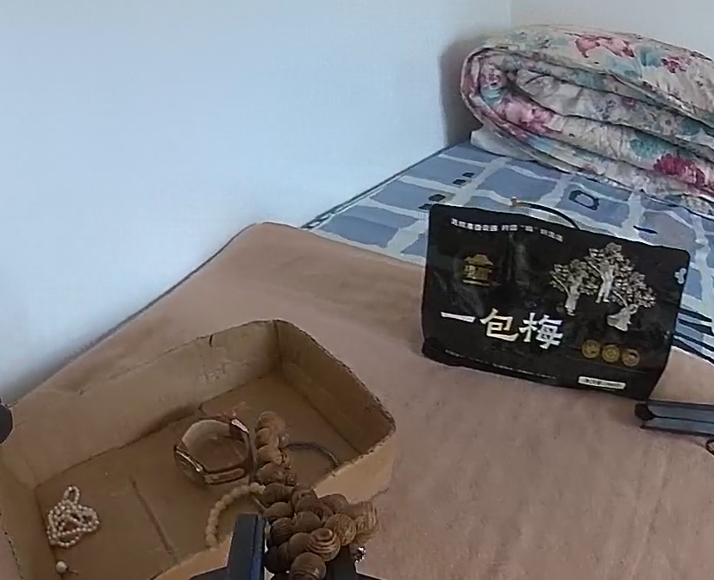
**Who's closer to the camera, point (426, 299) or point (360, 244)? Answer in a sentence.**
Point (426, 299) is in front.

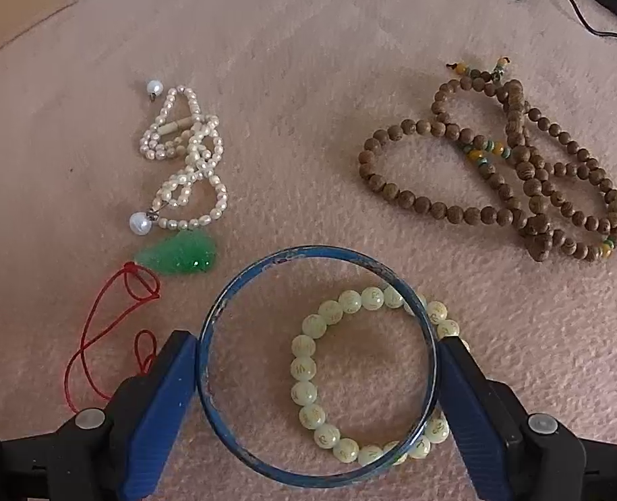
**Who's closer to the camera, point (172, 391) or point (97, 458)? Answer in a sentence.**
Point (97, 458) is in front.

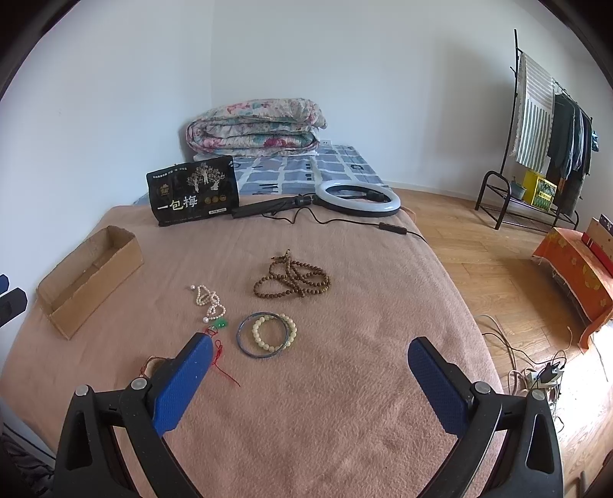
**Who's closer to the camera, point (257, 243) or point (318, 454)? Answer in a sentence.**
Point (318, 454) is in front.

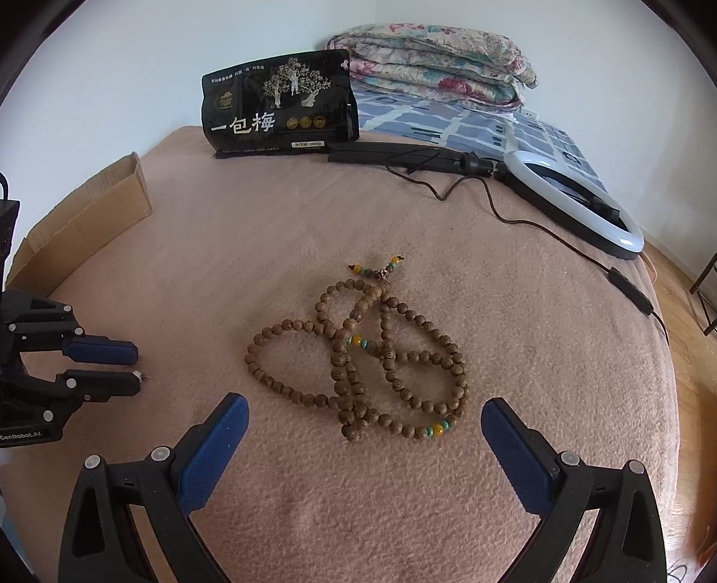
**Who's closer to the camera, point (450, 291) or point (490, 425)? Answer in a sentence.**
Point (490, 425) is in front.

